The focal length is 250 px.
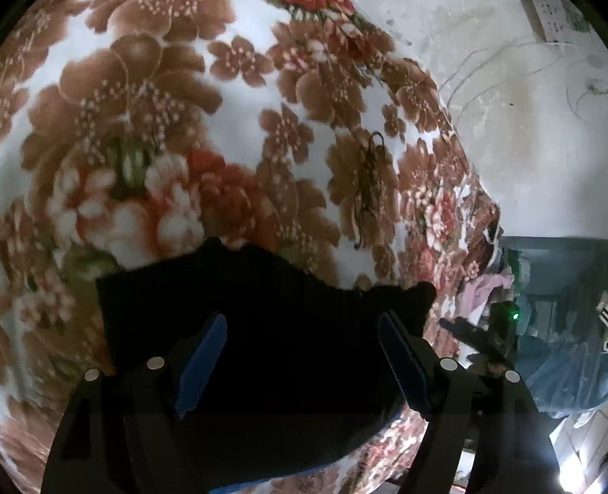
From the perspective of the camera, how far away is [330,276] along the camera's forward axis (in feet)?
1.095

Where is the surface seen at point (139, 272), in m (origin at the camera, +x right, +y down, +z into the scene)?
(-0.138, 0.020, 0.171)

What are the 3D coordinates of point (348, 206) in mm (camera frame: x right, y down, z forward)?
(67, -60, 359)

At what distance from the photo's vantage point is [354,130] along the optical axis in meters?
0.366

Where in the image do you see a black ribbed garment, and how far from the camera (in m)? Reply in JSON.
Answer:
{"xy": [266, 309], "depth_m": 0.246}

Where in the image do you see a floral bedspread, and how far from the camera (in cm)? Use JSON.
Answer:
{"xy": [179, 130], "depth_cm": 19.0}

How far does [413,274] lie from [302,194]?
36.7 cm

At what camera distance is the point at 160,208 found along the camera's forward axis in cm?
18.4

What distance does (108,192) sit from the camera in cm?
15.1

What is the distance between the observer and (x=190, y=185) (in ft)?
0.662

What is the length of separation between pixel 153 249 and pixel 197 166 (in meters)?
0.086

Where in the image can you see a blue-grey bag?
(569, 369)

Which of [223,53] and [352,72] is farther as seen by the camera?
[352,72]

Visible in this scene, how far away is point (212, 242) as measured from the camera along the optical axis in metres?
0.217

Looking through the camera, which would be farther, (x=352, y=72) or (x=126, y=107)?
(x=352, y=72)

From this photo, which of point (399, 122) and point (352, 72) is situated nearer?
point (352, 72)

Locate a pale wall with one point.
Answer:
(517, 130)

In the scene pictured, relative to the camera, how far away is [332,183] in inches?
13.15

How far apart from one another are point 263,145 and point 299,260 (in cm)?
14.1

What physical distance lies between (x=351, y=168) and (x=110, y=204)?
325mm

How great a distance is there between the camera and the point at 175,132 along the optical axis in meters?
0.188
